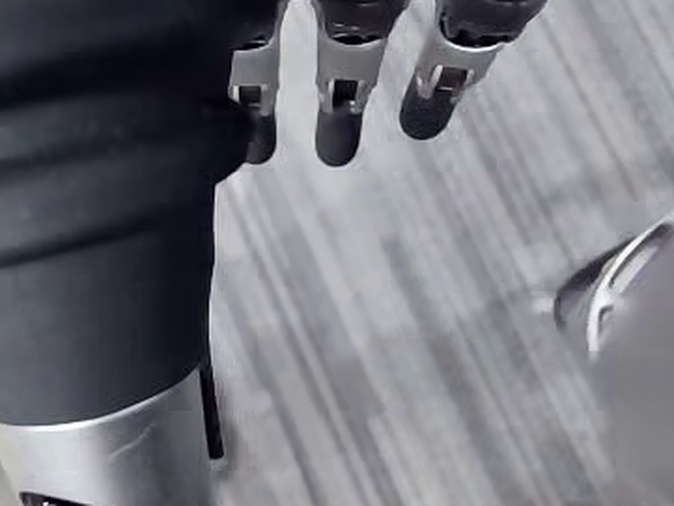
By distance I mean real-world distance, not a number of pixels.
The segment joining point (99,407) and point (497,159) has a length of 582 millimeters.
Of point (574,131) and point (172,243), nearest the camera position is point (172,243).
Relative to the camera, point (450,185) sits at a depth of 613 millimeters.
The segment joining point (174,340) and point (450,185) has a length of 571 millimeters.
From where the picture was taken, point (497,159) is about 601 millimeters away.
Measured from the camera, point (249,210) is 677 millimeters away.
